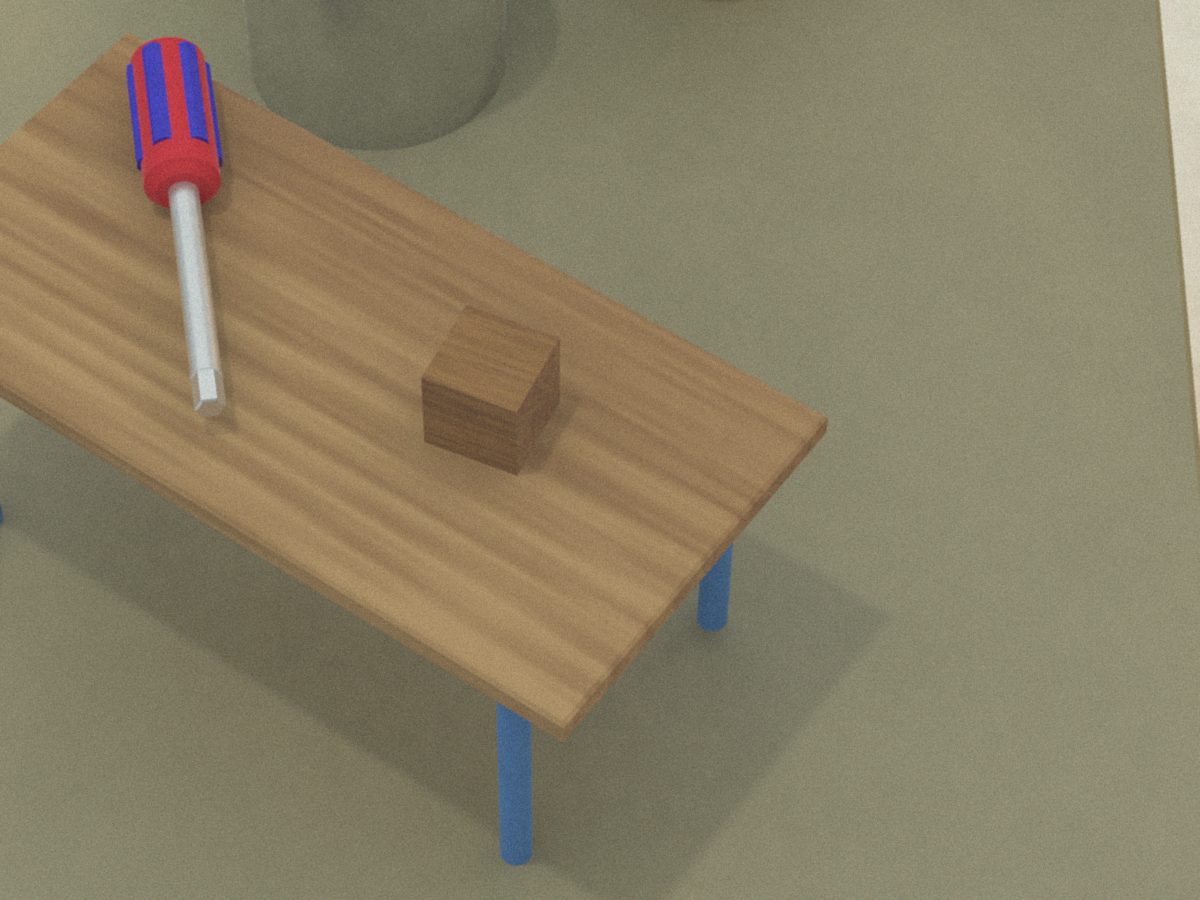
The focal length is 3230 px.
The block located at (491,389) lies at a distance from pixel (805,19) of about 29.2 centimetres.
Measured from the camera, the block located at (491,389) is 78.4 centimetres away.
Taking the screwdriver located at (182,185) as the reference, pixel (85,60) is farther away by 18.1 centimetres.
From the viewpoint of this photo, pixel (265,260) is 84.1 centimetres away.
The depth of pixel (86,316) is 82.9 centimetres.
